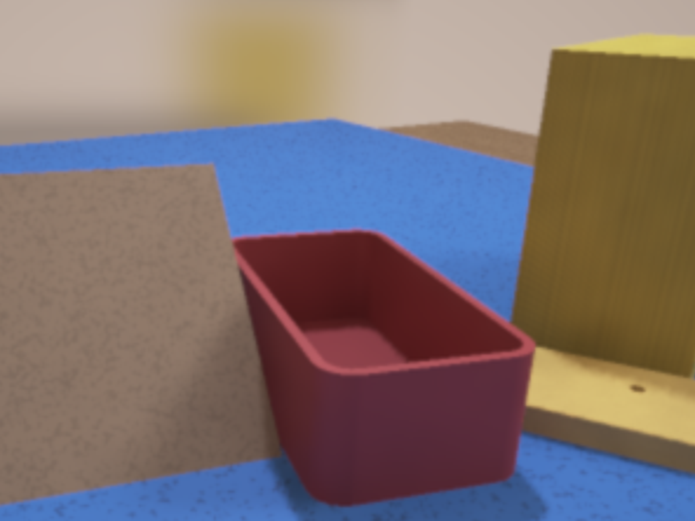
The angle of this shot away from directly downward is 72 deg.
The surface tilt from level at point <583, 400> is 0 deg.
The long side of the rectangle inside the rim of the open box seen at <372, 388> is 13 centimetres.
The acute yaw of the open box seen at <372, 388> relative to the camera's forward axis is 22 deg.
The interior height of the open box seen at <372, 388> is 4 centimetres.
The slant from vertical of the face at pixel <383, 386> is 1 deg.
